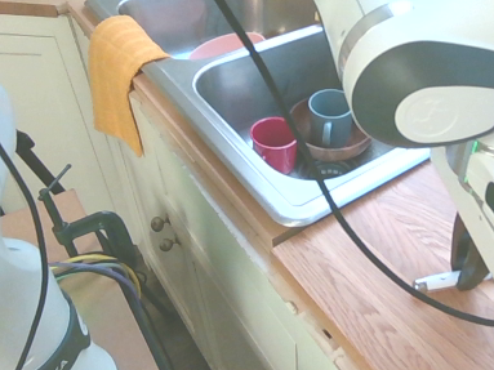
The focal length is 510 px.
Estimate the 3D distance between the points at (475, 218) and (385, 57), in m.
0.207
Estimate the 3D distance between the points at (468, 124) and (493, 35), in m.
0.057
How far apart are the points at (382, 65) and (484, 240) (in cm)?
20.8
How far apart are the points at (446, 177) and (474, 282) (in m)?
0.108
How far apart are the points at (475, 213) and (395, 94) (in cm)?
18.7
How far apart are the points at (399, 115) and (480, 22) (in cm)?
7.5
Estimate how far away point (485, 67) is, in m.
0.306
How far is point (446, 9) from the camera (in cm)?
31.4
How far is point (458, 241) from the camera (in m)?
0.503
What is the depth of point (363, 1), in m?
0.360
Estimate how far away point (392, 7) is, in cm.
33.5
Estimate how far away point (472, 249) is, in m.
0.471
